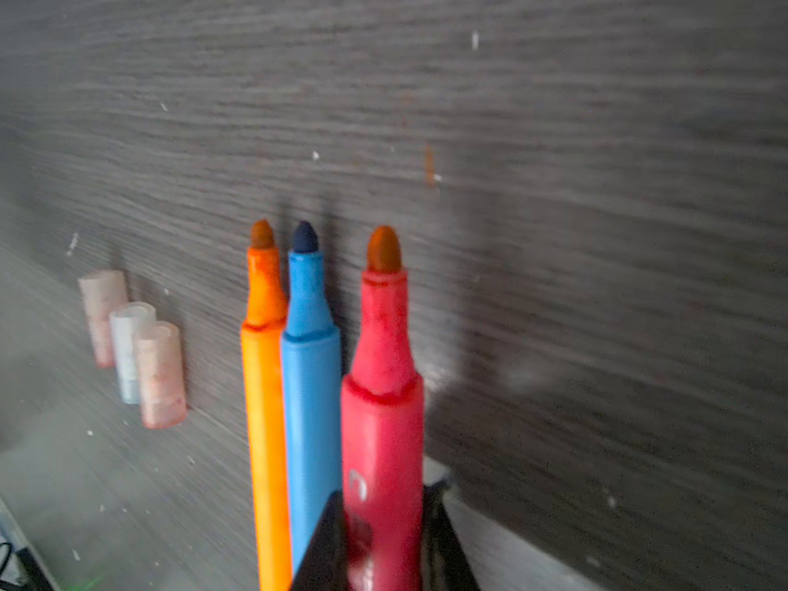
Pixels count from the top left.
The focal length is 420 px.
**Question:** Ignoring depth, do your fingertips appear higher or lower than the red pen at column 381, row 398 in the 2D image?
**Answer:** The fingertips are lower in the 2D image.

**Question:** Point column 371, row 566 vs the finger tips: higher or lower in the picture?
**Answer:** Point column 371, row 566 is lower in the picture.

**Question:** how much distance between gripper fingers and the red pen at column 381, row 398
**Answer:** It's 39 mm.

